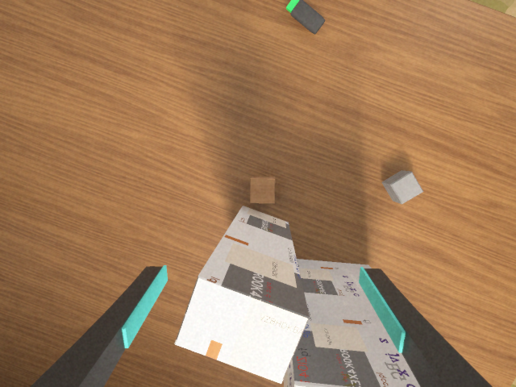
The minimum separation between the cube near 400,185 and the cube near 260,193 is 0.141 meters.
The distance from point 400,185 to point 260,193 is 0.172 meters.
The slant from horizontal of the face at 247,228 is 90 degrees.
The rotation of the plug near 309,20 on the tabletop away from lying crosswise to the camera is 39 degrees.
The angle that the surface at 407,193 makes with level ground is 0 degrees.
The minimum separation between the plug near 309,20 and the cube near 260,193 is 0.185 meters.
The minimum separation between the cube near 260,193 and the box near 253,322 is 0.012 meters.
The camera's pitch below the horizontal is 82 degrees.
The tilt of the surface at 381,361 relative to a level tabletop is 90 degrees.
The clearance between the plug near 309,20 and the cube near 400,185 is 0.206 meters.
